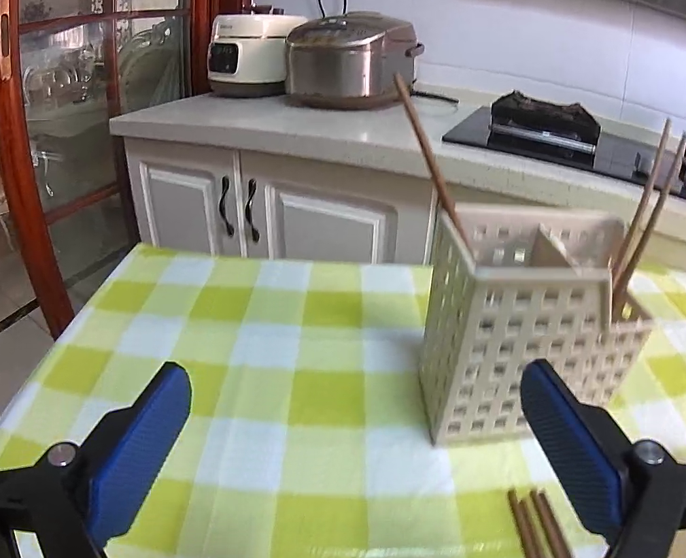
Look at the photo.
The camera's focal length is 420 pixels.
dist the surface at <532, 261> to the surface at <351, 135>? Reply in plain English.
The distance is about 45.0 centimetres.
From where this photo was taken, how far away is the surface at <532, 261>? Reply in plain English.
I'd say 27.3 centimetres.
Seen from the camera, which is farther off, the surface at <162, 514> or the surface at <417, 9>? Reply in plain English.
It would be the surface at <417, 9>.
What's the distance to the surface at <421, 96> from the camera position? Reply in plain English.
The camera is 99.6 centimetres from the surface at <421, 96>.
Is the surface at <351, 135> more in the foreground than the surface at <602, 324>? (Y/N)
N
How far does the surface at <305, 547> lie from the point of view of this shot? Reply in plain English.
21.1 centimetres or so.
